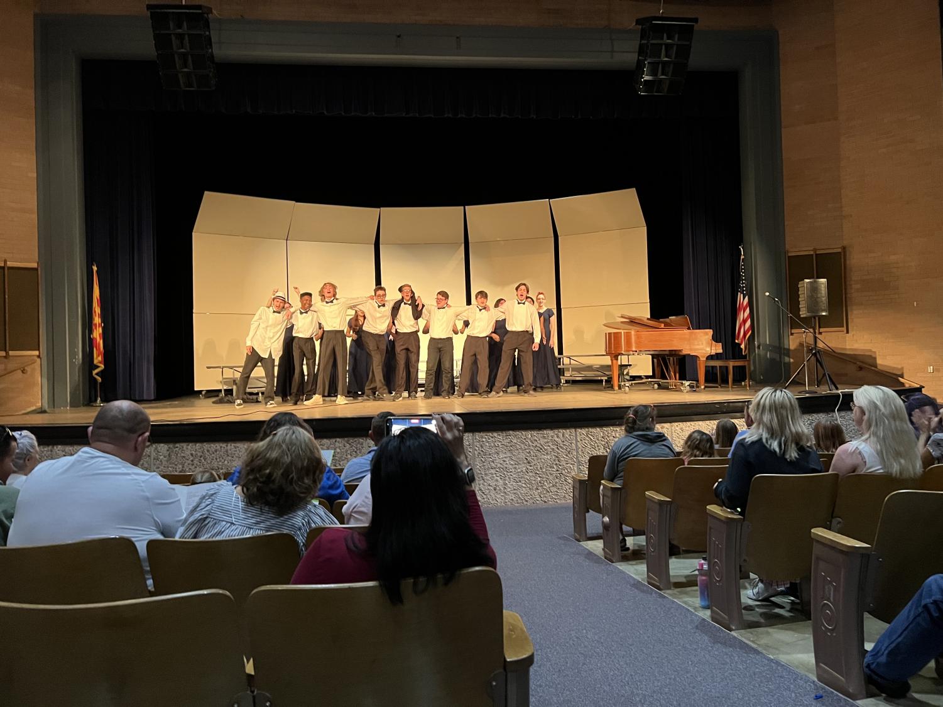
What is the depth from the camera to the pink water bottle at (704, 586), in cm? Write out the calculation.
Edges: (702, 558), (704, 609)
Actual span across the line of sight ≈ 23.0 cm
Apparent span = √((704 - 702)² + (609 - 558)²) = 51 px
Focal length ≈ 810 px
Depth = focal length · actual span / apparent span = 810 · 23.0 / 51 = 365.3 cm
